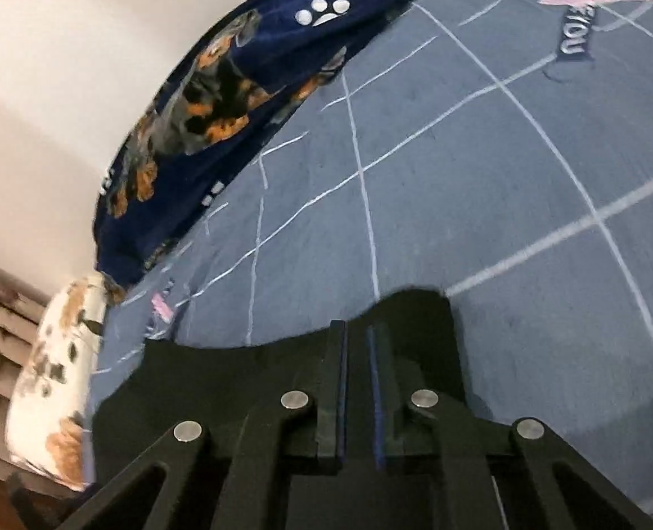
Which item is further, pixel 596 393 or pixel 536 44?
pixel 536 44

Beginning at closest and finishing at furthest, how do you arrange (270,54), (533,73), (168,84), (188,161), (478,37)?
(533,73) → (478,37) → (270,54) → (188,161) → (168,84)

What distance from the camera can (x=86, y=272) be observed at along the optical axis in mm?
898

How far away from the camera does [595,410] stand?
0.308ft

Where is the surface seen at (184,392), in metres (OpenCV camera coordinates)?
(-0.135, 0.120, 0.292)

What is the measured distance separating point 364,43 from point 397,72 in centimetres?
12.3

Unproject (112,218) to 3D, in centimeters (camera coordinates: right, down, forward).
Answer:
(-40.7, -8.0, 56.4)

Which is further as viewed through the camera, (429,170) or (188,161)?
(188,161)

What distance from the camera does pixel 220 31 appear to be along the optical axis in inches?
16.48

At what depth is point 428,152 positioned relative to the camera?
0.218m

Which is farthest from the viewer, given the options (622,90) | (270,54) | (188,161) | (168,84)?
(168,84)

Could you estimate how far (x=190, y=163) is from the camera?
1.446ft

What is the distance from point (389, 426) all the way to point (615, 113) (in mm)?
191

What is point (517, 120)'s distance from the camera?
17.3 cm

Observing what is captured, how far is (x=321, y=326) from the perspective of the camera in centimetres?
22.2

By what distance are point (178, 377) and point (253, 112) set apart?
319 mm

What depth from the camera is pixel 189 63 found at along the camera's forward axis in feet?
1.497

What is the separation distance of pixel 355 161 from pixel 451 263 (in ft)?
0.451

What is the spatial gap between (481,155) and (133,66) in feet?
2.003

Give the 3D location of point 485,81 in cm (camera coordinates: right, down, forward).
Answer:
(11.2, -13.1, 20.5)

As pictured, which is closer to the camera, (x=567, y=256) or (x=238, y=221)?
(x=567, y=256)

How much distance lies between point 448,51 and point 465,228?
18.7 centimetres

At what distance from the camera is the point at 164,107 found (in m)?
0.483
